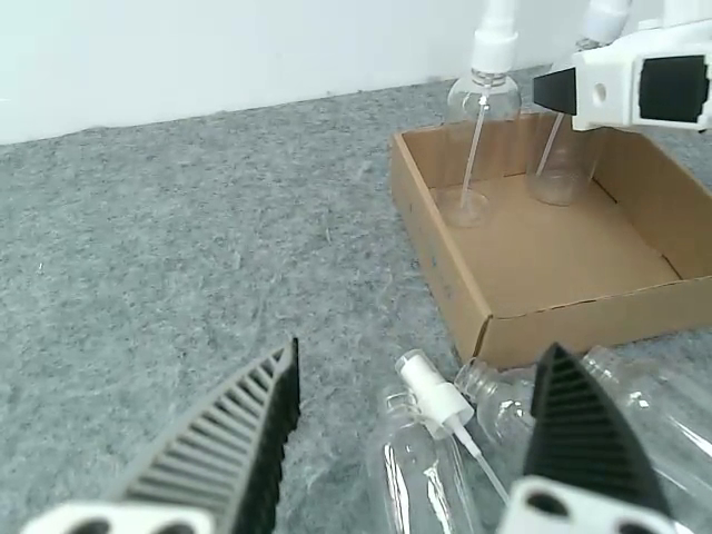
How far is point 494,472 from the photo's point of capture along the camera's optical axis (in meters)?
0.214

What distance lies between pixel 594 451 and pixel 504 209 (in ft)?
0.830

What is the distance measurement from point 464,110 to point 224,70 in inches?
9.11

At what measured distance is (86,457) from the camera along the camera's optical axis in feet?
0.736

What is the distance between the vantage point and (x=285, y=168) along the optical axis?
1.133 ft

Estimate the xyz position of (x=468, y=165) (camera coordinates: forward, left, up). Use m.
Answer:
(0.311, -0.071, 0.066)

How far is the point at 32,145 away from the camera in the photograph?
0.379 metres

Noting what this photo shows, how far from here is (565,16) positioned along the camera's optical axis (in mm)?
454

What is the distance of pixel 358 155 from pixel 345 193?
43mm

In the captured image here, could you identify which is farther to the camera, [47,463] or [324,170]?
[324,170]

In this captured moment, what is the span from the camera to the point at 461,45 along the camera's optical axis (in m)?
0.448

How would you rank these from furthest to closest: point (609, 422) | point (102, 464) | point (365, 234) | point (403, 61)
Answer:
point (403, 61) > point (365, 234) > point (102, 464) > point (609, 422)

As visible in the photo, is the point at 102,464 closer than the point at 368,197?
Yes

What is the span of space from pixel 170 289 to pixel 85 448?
8.9cm

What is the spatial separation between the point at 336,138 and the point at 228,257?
0.132 meters

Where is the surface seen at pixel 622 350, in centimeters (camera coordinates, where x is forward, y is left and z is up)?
(25.3, -13.4, -4.0)

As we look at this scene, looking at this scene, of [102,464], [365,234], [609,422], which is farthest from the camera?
[365,234]

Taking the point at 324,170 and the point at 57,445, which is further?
the point at 324,170

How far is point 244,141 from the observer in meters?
0.369

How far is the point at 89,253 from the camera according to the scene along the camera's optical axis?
0.299 meters

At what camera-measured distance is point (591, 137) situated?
0.311 metres

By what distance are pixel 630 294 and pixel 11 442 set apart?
0.950 feet

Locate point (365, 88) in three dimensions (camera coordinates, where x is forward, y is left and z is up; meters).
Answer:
(0.452, -0.010, 0.165)
